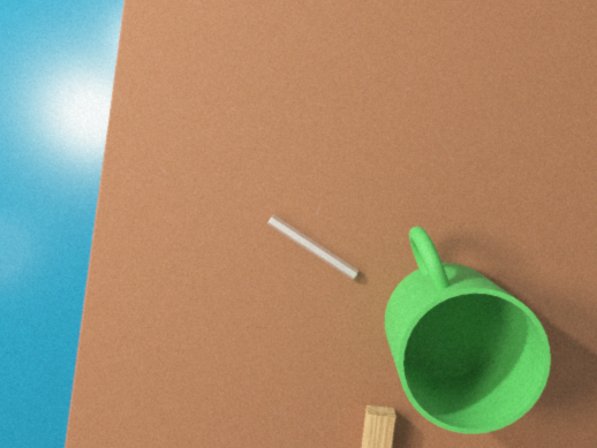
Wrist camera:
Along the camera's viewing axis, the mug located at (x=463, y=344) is 41 cm out.
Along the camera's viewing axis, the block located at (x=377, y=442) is 41 cm out.
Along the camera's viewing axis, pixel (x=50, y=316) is 119 cm out.
